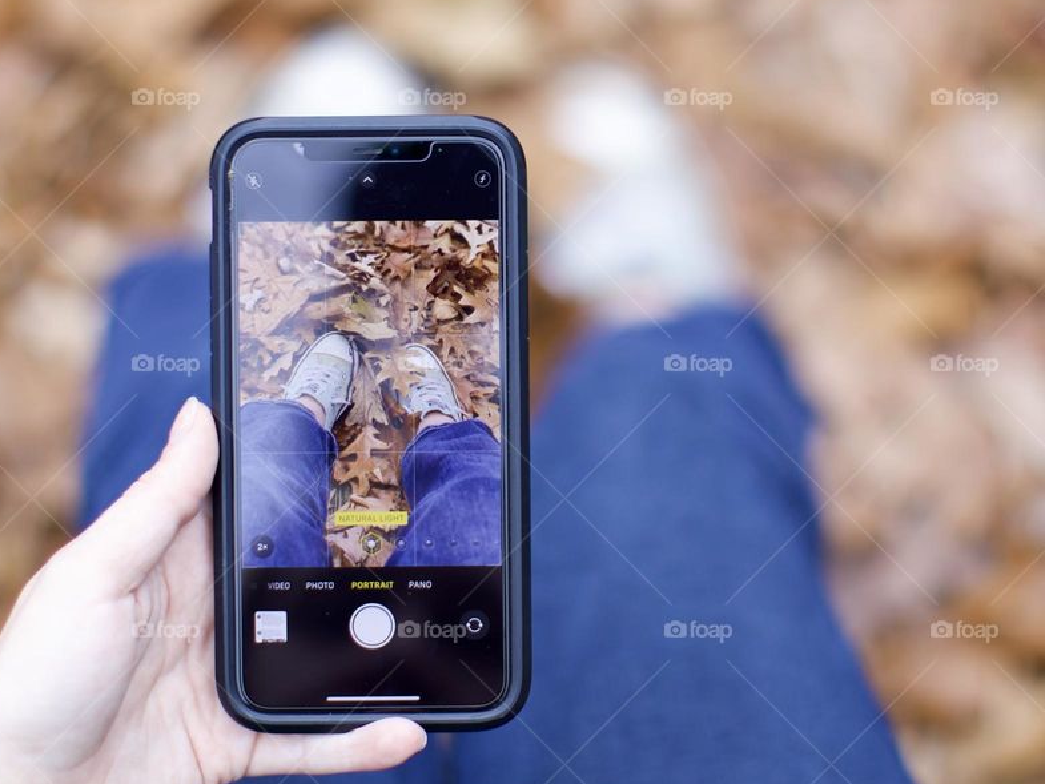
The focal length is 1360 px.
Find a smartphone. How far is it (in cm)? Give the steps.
Position in the image: (370, 419)
Opposite edges: (370, 121), (370, 718)
Apparent size = 718 - 121 = 597 px
True size ~ 15.6 cm
Depth = focal length * true size / apparent size = 1360 * 15.6 / 597 = 35.5 cm
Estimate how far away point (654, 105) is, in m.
0.509
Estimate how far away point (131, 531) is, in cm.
33.7
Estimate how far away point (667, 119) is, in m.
0.510
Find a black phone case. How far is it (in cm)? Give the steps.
Position in the image: (514, 418)
Opposite edges: (365, 722), (381, 120)
Apparent size = sqrt((381 - 365)**2 + (722 - 120)**2) = 602 px
True size ~ 15.8 cm
Depth = focal length * true size / apparent size = 1360 * 15.8 / 602 = 35.7 cm
